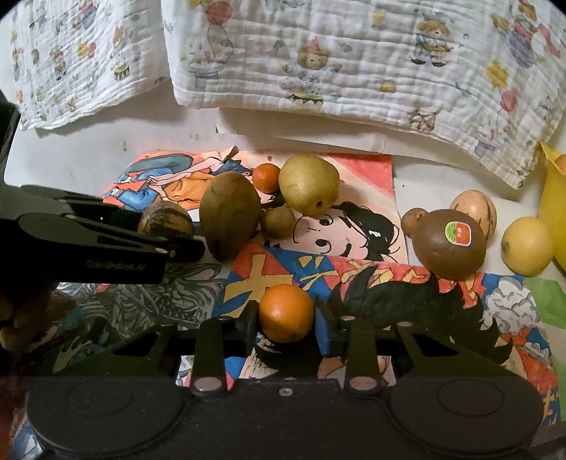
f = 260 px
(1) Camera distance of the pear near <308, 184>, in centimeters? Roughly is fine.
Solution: Looks like 22cm.
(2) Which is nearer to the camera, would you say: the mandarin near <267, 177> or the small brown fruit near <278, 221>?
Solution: The small brown fruit.
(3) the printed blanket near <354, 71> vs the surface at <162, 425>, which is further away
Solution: My answer is the printed blanket near <354, 71>.
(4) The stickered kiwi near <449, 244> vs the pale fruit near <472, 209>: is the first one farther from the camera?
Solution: no
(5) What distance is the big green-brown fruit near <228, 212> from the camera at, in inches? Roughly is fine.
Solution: Close to 8in.
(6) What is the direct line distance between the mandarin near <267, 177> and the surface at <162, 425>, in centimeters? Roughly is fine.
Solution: About 25cm apart.
